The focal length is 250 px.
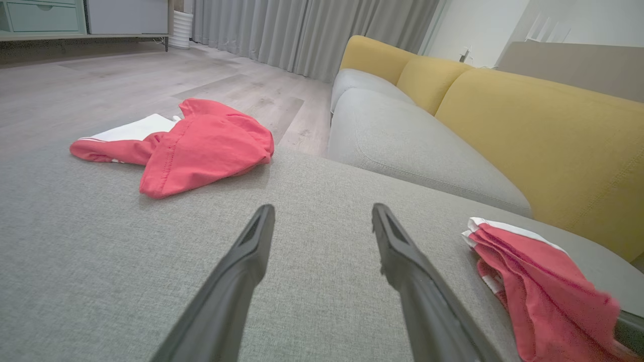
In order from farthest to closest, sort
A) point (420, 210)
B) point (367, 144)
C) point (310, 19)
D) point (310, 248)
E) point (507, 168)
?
1. point (310, 19)
2. point (507, 168)
3. point (367, 144)
4. point (420, 210)
5. point (310, 248)

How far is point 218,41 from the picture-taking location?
334.7 cm

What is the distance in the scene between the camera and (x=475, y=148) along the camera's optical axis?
1079mm

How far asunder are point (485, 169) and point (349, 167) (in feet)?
1.81

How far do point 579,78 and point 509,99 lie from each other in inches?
15.36

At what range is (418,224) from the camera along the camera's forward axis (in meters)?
0.32

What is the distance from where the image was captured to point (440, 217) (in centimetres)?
35.7

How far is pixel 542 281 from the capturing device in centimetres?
21.0

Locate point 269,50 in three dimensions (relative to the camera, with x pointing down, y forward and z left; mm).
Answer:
(-1973, 3371, 736)

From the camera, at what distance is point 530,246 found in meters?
0.25

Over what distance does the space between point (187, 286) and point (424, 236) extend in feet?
0.85

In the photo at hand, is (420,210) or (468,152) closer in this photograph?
(420,210)

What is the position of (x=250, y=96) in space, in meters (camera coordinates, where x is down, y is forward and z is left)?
(-0.759, 1.934, 0.570)

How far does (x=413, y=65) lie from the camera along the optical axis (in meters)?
2.28

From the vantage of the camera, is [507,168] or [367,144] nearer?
[367,144]

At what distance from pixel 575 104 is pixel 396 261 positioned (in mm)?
1018

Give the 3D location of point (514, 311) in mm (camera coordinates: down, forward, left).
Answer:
(110, 219, -177)

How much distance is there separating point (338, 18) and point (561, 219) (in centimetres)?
344.9

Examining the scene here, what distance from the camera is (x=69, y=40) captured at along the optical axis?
1.76 metres

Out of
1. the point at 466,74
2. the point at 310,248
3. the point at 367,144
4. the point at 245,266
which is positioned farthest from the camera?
the point at 466,74

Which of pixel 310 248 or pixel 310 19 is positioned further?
pixel 310 19

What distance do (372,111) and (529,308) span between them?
2.900 feet

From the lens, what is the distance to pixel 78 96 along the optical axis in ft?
3.80
